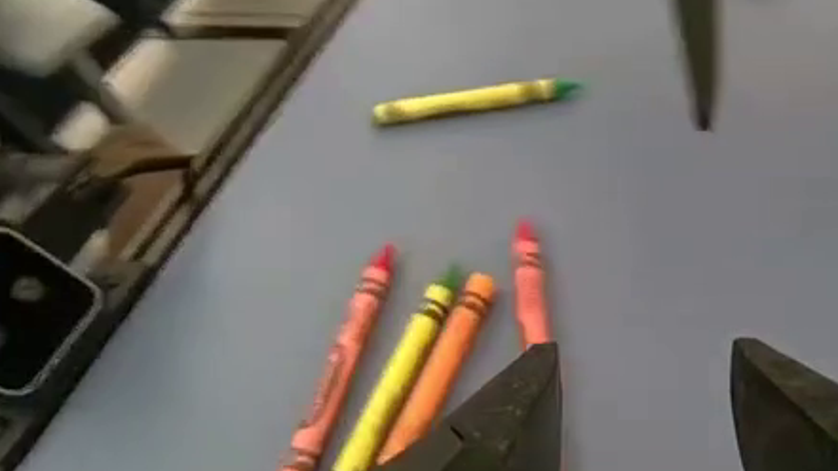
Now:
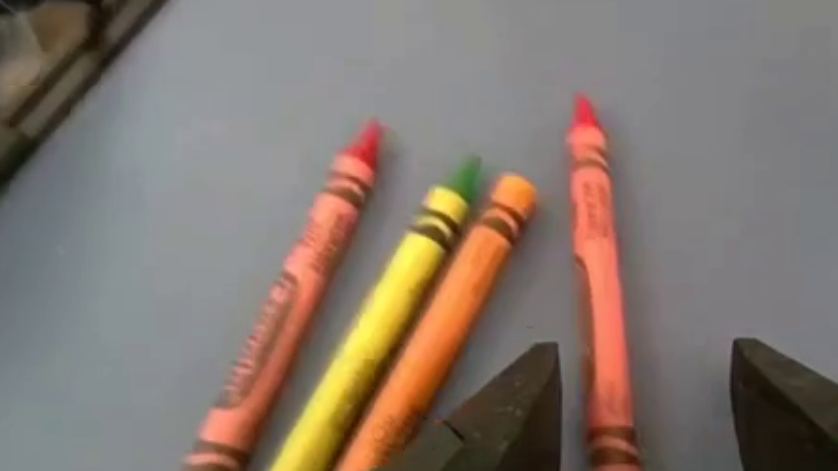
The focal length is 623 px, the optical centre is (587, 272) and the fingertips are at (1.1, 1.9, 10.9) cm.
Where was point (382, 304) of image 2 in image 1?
[402, 358]
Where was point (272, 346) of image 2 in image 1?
[331, 390]
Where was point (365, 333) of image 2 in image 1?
[392, 377]
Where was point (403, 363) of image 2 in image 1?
[416, 396]
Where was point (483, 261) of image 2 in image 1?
[463, 329]
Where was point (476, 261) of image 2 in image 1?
[458, 329]
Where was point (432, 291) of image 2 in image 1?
[432, 350]
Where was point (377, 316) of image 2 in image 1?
[398, 365]
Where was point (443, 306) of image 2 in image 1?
[440, 359]
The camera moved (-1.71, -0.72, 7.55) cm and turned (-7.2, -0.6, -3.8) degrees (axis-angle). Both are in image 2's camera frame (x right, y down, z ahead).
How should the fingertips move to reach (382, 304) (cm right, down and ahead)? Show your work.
Match in image 1: (402, 358)
Lens distortion: small
With the camera's turn undone = (402, 358) rotated by (7.2, 0.6, 3.8) degrees = (408, 267)
Shift in y = 267 - 304 = -37 px
Pixels from centre = 267 - 272 = -5 px
Depth = (focal length × move down - pixels from centre × move ahead) / shift = (623 × (-0.72) - (-5) × 7.55) / (-37) = (-448.56 - (-37.75)) / (-37) = -410.81 / (-37) = 11.1 cm
Right of the camera = (x - centre x) × depth / focal length = (382 - 587) × 11.1 / 623 = -3.7 cm
Down from the camera = (y - centre y) × depth / focal length = (304 - 272) × 11.1 / 623 = 0.6 cm
Offset = (right, down, depth) - fingertips = (-3.7, 0.6, 11.1) - (1.1, 1.9, 10.9) = (-4.8, -1.3, 0.2) cm
Between the fingers? maybe
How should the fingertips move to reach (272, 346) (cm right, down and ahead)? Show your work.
Match in image 1: (331, 390)
Lens distortion: small
With the camera's turn undone = (331, 390) rotated by (7.2, 0.6, 3.8) degrees = (338, 294)
Shift in x = 338 - 272 = 66 px
Pixels from centre = 338 - 587 = -249 px
Depth = (focal length × move right - pixels from centre × move ahead) / shift = (623 × (-1.71) - (-249) × 7.55) / 66 = (-1065.33 - (-1879.95)) / 66 = 814.62 / 66 = 12.3 cm
Right of the camera = (x - centre x) × depth / focal length = (272 - 587) × 12.3 / 623 = -6.2 cm
Down from the camera = (y - centre y) × depth / focal length = (346 - 272) × 12.3 / 623 = 1.5 cm
Offset = (right, down, depth) - fingertips = (-6.2, 1.5, 12.3) - (1.1, 1.9, 10.9) = (-7.3, -0.4, 1.4) cm
Between the fingers? no
